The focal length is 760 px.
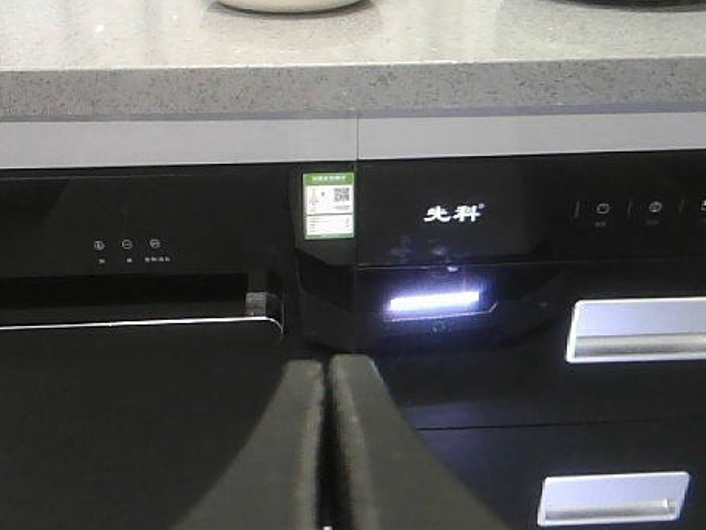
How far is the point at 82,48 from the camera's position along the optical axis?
2.052 feet

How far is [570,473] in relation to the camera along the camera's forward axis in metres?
0.88

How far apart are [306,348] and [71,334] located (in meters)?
0.22

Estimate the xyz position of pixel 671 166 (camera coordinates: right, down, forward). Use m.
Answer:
(0.274, -0.086, 0.678)

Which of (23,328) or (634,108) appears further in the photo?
(23,328)

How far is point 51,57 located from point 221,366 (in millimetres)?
323

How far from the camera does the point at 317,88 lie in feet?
1.99

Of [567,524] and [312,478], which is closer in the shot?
[312,478]

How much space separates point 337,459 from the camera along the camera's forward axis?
0.10 m

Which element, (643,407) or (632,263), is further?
(643,407)

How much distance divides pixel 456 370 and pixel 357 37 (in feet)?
1.12

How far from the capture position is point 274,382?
759 millimetres

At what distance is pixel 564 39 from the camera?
65.0cm

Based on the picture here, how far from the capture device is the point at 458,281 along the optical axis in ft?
2.38

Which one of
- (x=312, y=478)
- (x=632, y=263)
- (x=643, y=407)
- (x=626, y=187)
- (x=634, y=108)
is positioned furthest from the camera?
(x=643, y=407)

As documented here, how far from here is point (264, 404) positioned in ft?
2.54

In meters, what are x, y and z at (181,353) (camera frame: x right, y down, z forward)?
(-0.163, 0.084, 0.735)

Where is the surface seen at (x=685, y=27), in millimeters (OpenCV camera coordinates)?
(290, -209, 681)

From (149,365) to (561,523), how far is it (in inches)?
20.03

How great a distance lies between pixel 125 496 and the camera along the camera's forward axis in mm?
834

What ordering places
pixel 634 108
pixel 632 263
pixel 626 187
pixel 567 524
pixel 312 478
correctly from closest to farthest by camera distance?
pixel 312 478 < pixel 634 108 < pixel 626 187 < pixel 632 263 < pixel 567 524

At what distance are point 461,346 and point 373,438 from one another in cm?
68.3

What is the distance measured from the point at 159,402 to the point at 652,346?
19.25 inches
